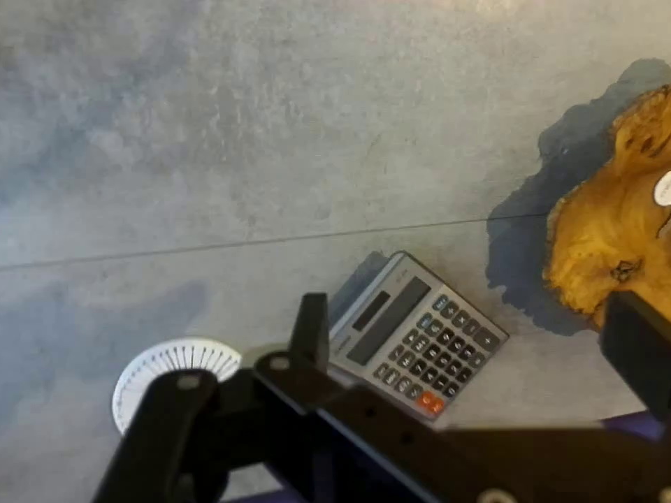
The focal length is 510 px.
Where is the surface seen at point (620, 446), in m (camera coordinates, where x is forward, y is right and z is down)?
(0.088, 0.051, 0.035)

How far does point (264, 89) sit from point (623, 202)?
292 millimetres

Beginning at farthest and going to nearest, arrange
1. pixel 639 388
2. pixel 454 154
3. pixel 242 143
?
pixel 454 154, pixel 242 143, pixel 639 388

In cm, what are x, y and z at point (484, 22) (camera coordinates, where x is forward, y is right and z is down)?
(34.8, 10.3, -15.8)

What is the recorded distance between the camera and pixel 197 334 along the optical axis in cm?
38.4

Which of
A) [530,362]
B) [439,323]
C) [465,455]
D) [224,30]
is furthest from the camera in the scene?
[530,362]

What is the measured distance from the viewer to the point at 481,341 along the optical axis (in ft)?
1.38

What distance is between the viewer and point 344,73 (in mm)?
341

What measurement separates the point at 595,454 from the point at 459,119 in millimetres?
314

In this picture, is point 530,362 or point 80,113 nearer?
point 80,113

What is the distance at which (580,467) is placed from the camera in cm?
8.4

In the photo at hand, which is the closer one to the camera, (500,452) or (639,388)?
(500,452)

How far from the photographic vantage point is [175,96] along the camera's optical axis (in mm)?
327

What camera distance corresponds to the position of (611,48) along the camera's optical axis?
1.220 feet

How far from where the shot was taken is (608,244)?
0.38 meters

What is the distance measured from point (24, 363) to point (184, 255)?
0.435ft

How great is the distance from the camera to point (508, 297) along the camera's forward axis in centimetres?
42.9

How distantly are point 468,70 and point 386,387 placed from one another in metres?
0.25

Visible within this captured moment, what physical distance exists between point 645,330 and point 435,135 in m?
0.26

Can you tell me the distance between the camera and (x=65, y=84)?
315mm

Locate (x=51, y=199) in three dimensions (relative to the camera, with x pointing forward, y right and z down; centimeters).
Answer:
(33.5, -17.8, -3.3)

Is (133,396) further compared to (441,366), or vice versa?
(441,366)

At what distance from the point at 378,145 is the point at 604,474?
0.990 ft
